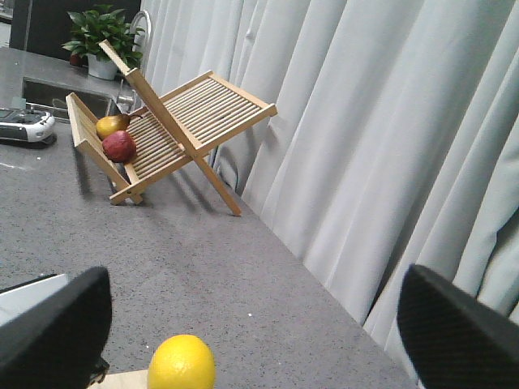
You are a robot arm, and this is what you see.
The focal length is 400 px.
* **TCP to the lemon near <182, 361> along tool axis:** 0.189 m
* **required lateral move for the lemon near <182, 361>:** Left
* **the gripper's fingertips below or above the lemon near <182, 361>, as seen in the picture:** Above
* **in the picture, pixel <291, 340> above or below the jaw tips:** Below
